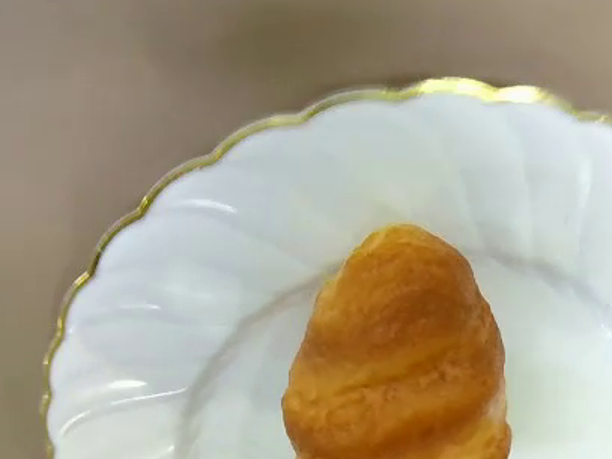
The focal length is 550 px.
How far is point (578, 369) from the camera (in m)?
0.14
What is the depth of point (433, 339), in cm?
10.2
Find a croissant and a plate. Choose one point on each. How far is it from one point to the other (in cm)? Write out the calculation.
Croissant: pixel (399, 425), depth: about 10.0 cm
Plate: pixel (182, 289), depth: about 11.8 cm
Gap across the image: about 5.4 cm
Depth gap = 11.8 - 10.0 = 1.8 cm
Distance = sqrt(gap across the image^2 + depth gap^2) = sqrt(5.4^2 + 1.8^2) = 5.7 cm
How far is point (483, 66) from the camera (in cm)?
11.0
